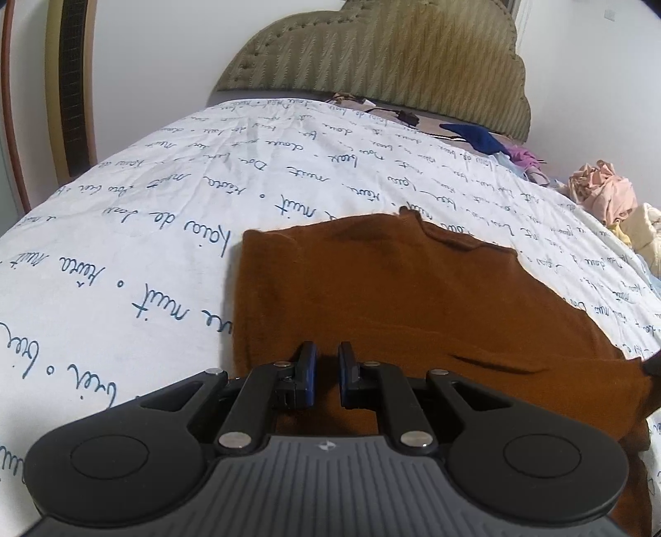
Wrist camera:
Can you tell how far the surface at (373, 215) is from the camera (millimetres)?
270 mm
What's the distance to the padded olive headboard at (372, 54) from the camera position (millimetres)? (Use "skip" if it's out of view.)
938 mm
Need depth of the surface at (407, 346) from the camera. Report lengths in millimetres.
187 mm
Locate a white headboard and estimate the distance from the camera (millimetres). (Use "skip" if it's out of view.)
skip
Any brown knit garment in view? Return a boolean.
True
